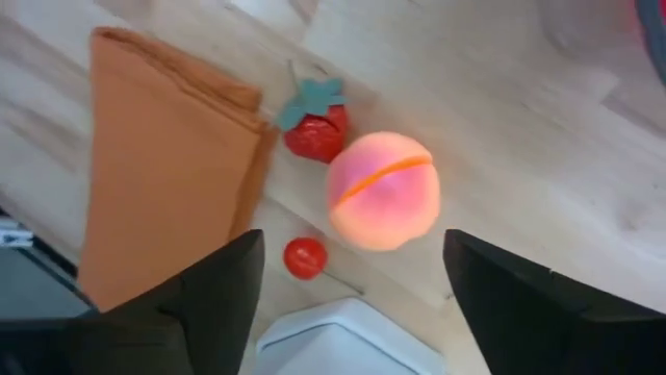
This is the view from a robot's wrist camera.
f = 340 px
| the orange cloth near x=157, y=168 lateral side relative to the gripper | Left |
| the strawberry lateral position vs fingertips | Left 2 centimetres |
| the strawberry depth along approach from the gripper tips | 6 centimetres |
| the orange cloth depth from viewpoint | 21 centimetres |
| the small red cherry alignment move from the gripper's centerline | Left 3 centimetres, then down 5 centimetres |
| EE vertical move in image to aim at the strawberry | Up |
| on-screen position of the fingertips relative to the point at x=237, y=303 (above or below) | Above |
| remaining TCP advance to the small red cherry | 7 centimetres |
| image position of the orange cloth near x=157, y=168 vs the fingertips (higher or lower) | Higher |
